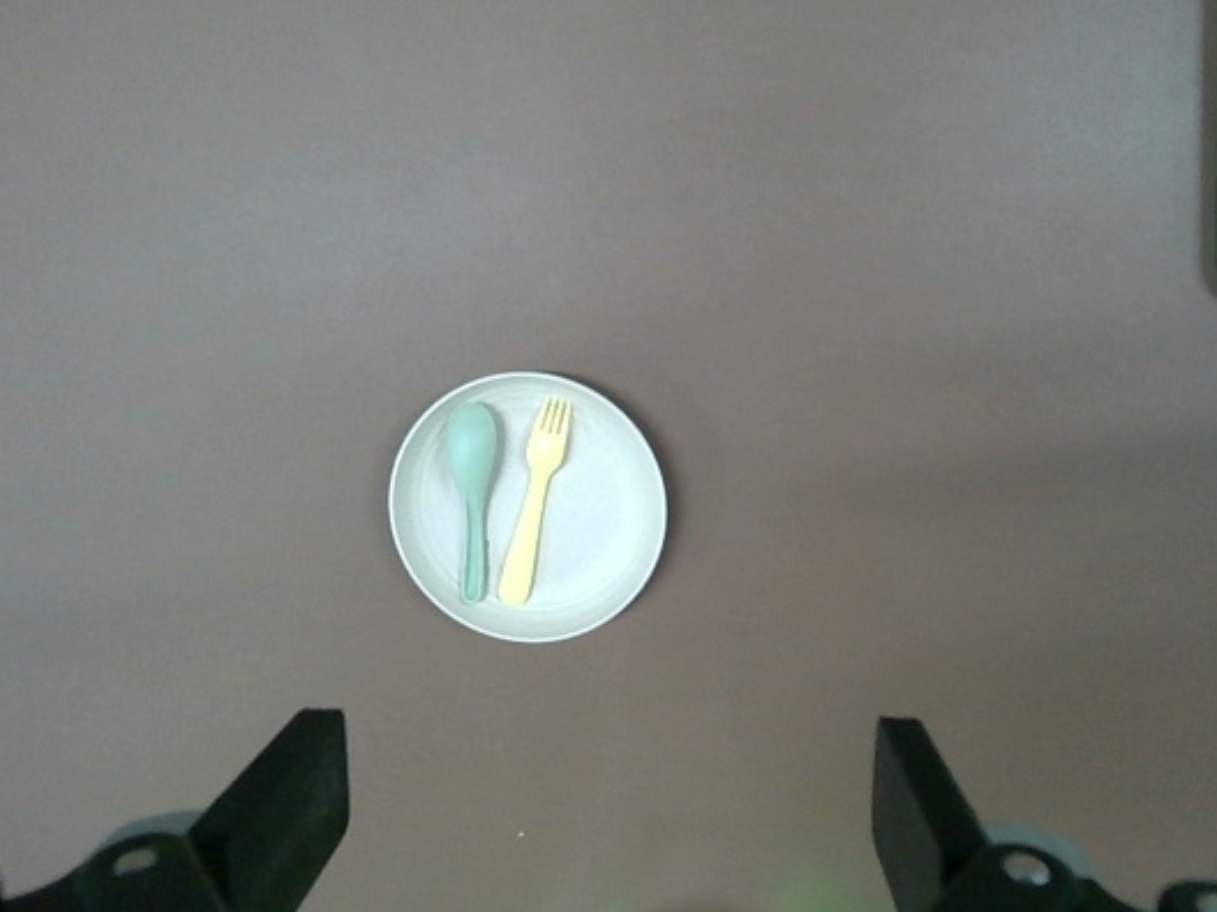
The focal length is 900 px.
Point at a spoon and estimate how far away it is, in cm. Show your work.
Location: (469, 425)
Opposite edges: (472, 402), (472, 601)
Apparent span = 601 - 402 = 199 px
Physical span ≈ 15.0 cm
Distance = focal length * physical span / apparent span = 900 * 15.0 / 199 = 67.8 cm
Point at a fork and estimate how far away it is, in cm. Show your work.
Location: (553, 425)
Opposite edges: (515, 603), (556, 399)
Apparent span = sqrt((556 - 515)^2 + (603 - 399)^2) = 208 px
Physical span ≈ 15.6 cm
Distance = focal length * physical span / apparent span = 900 * 15.6 / 208 = 67.5 cm
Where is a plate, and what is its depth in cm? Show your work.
Location: (603, 534)
Opposite edges: (389, 506), (666, 506)
Apparent span = 666 - 389 = 277 px
Physical span ≈ 20.0 cm
Distance = focal length * physical span / apparent span = 900 * 20.0 / 277 = 65.0 cm
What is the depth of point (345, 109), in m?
0.616
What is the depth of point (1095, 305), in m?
0.621
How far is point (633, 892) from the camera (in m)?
0.707
